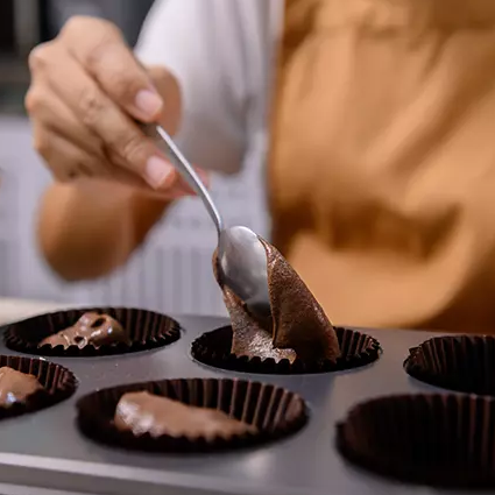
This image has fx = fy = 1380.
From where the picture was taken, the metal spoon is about 0.452m away.
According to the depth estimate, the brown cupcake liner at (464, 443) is 0.370m from the camera.
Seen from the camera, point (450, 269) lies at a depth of 0.563m.
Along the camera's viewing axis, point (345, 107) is 0.587m out.
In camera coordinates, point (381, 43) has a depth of 0.580m.
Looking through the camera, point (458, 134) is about 0.566m away.
